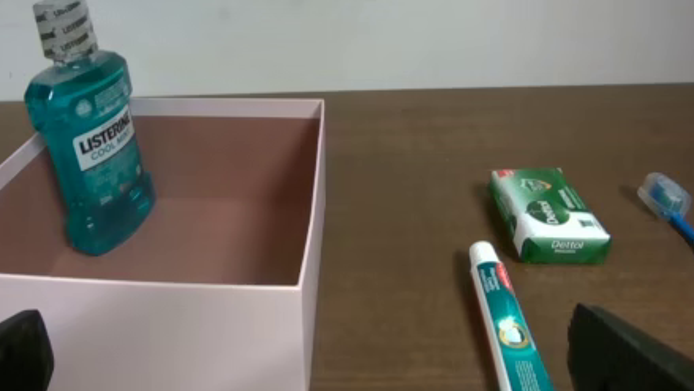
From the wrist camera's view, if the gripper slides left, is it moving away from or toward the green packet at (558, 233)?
away from
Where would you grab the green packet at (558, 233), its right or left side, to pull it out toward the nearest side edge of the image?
right
